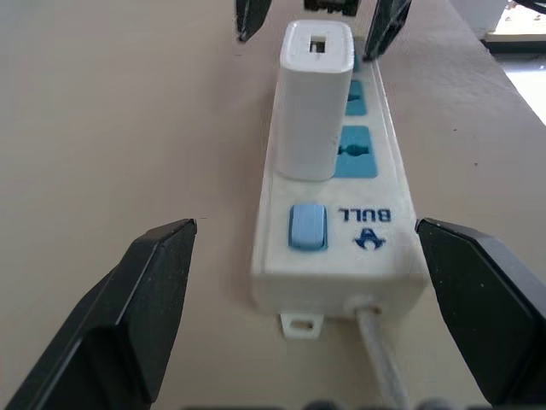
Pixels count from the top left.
For this image, determine the depth of the blue switch at x=307, y=225. Reply in plain English. The z-distance from the camera to the blue switch at x=307, y=225 is 108 mm.
Distance between the surface at x=424, y=246 and the blue switch at x=307, y=225 please
Reply in plain English. The distance separating the surface at x=424, y=246 and the blue switch at x=307, y=225 is roughly 36 mm.
Is the surface at x=321, y=107 in excess of 200 mm from the lens? No.
How far away from the viewer does the surface at x=424, y=246 sit? Reply in plain English. In camera coordinates, the surface at x=424, y=246 has a depth of 103 mm.
How far back from the lens is the surface at x=488, y=250? Reply in plain English. The surface at x=488, y=250 has a depth from the camera of 72 mm.
i need the depth for the surface at x=263, y=207
Reply in plain English. The camera sees the surface at x=263, y=207 at a depth of 118 mm.
How far does the surface at x=304, y=147 lie from the point of view of this shot? Reply in plain English. The camera's distance to the surface at x=304, y=147 comes out to 115 mm.
